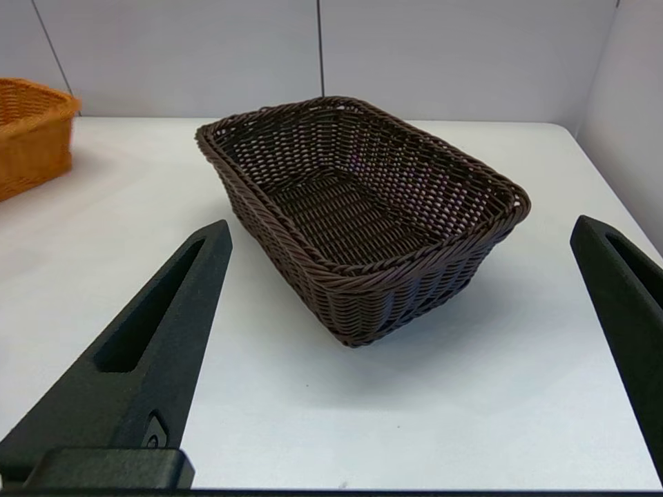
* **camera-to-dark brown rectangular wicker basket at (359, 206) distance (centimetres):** 47.9
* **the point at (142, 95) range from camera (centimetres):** 70.4
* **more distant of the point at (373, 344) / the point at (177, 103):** point at (177, 103)
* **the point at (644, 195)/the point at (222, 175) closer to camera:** point at (222, 175)
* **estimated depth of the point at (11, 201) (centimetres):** 53.0
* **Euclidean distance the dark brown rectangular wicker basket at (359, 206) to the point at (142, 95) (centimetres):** 43.4
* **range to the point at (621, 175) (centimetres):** 54.3
